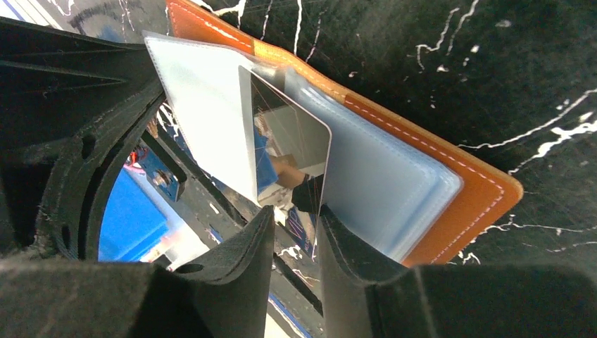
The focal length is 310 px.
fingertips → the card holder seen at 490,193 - 85 mm.
